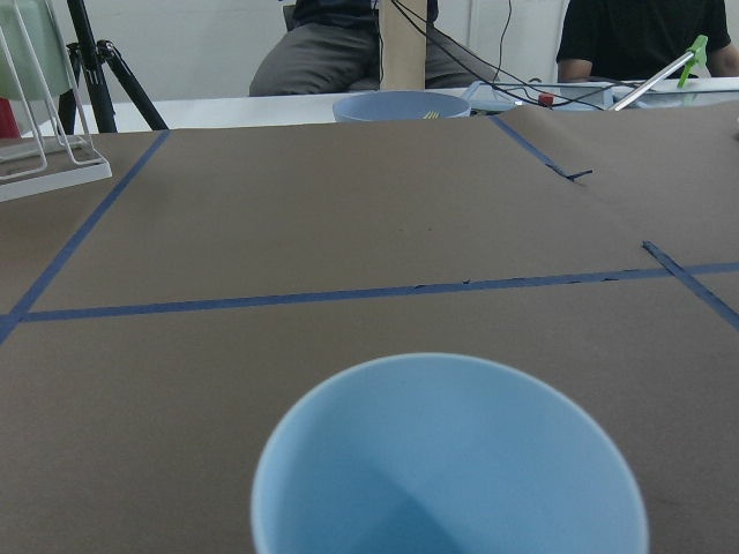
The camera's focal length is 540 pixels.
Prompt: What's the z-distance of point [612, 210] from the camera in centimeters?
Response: 42

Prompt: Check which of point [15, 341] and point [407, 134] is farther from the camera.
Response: point [407, 134]

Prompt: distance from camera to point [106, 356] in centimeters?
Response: 28

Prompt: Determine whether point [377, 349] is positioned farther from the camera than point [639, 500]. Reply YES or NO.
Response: YES

